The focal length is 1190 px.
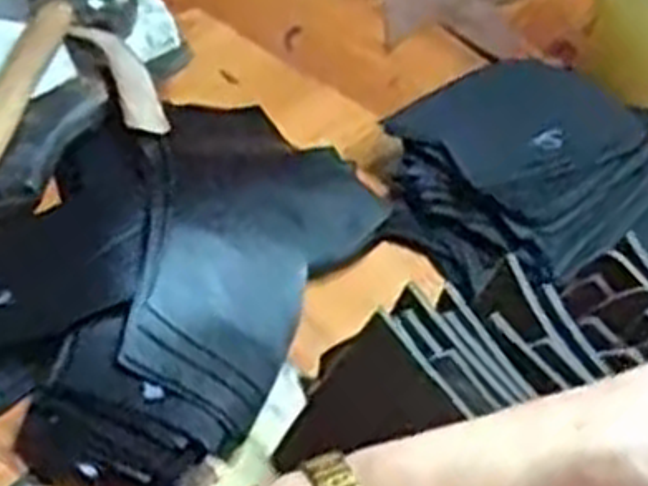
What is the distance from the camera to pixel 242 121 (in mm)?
676

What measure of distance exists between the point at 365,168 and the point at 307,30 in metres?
0.146

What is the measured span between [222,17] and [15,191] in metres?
0.224

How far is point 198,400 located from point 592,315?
0.169m

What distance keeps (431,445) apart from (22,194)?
0.314m

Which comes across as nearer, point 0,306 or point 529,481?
point 529,481

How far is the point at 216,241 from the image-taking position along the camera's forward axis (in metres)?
0.560

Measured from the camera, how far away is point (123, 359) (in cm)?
50.3

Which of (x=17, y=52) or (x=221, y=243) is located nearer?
(x=221, y=243)

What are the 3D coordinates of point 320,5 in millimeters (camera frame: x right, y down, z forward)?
(-2, -157, 793)

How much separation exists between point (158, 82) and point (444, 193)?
0.585 feet

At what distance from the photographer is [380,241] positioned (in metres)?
0.613

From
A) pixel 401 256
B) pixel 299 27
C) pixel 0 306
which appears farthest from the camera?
pixel 299 27

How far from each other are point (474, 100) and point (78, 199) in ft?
0.748

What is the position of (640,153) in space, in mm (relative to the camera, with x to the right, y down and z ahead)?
(171, -48, 661)

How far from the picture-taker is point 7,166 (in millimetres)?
594

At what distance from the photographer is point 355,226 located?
608 millimetres

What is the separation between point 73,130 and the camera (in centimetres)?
63.0

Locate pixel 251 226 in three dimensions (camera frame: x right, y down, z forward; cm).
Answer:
(-3.5, -0.8, 57.5)

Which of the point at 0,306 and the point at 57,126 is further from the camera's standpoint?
the point at 57,126

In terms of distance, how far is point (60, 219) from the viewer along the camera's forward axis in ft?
1.896

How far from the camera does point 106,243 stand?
0.549 meters

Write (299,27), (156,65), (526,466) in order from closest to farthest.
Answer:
(526,466)
(156,65)
(299,27)
